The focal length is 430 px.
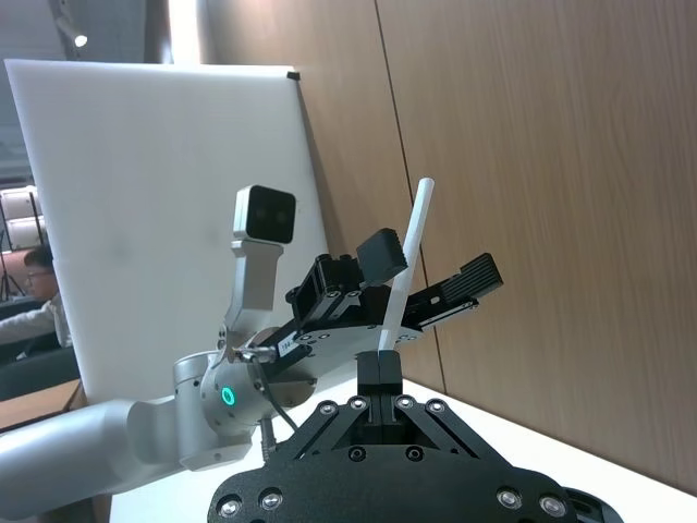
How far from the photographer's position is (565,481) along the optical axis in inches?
17.65

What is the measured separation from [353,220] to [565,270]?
46.6cm

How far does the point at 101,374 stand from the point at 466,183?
0.70 meters

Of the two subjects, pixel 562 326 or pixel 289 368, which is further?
pixel 562 326

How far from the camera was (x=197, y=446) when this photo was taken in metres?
0.33

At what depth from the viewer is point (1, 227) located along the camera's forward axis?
400.5 cm

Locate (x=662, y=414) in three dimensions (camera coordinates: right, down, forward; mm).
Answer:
(301, 148, 409)

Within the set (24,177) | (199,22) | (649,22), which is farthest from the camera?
(24,177)

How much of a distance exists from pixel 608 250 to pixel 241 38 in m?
1.18

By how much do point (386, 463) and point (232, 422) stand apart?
0.23 m

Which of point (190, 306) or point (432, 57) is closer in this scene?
point (432, 57)

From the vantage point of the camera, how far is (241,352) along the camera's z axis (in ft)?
0.86

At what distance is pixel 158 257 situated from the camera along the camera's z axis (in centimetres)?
80.6

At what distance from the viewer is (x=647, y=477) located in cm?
43.4

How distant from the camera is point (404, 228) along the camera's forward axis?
0.72 metres

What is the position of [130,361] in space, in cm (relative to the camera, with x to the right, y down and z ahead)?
(-40.4, 18.3, 78.0)

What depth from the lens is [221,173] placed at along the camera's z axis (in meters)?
0.87

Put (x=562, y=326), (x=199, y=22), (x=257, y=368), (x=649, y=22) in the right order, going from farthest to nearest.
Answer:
(x=199, y=22) → (x=562, y=326) → (x=649, y=22) → (x=257, y=368)

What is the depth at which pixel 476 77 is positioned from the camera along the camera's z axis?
0.52m

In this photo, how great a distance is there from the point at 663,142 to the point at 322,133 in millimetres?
652

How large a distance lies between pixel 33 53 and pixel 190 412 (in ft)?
13.18

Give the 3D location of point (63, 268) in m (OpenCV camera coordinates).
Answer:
(-0.495, 0.012, 0.732)

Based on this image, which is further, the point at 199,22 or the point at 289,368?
the point at 199,22
